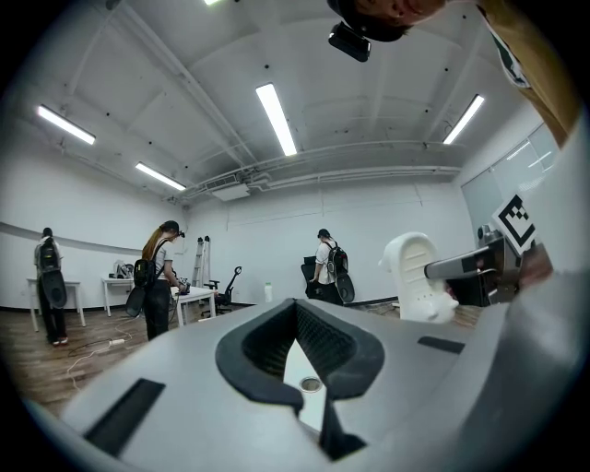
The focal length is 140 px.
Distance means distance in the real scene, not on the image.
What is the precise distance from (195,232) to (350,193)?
466.9 cm

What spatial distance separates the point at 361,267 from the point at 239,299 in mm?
3055

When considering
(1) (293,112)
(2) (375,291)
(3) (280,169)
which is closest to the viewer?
(1) (293,112)

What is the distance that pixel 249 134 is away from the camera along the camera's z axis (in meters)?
2.38

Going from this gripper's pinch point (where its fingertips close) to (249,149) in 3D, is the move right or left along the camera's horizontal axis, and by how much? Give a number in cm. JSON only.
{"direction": "left", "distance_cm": 97.1}

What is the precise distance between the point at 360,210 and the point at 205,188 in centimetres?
406.2

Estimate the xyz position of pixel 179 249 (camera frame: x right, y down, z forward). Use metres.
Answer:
(-3.639, 0.507, 3.714)

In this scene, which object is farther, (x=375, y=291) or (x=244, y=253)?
(x=244, y=253)

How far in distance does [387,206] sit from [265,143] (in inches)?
124.04

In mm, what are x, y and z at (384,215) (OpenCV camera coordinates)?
(2126, -426, 2876)

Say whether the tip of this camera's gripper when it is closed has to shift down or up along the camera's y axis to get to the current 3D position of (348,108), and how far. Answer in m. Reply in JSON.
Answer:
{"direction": "up", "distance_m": 2.378}

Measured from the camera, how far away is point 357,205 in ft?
10.07

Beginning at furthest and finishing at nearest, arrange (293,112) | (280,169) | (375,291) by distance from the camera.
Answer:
(280,169) > (375,291) > (293,112)

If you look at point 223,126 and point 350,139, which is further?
point 350,139

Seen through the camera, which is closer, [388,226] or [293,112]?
[293,112]

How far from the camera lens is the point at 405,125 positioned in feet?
7.24

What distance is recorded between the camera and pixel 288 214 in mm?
3394

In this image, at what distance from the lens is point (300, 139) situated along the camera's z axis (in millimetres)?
2713

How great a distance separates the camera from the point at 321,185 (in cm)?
336.3

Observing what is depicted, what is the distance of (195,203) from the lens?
13.686 ft

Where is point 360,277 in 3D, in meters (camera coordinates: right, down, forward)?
(1.458, 0.938, 2.753)

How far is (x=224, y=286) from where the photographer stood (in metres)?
3.39

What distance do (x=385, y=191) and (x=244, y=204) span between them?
3.71 m

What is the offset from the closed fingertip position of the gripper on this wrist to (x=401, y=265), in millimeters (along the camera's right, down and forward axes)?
(162, -3, 73)

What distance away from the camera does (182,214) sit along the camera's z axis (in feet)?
12.88

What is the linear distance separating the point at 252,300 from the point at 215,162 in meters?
3.53

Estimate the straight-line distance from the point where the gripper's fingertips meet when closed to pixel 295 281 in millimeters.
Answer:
3118
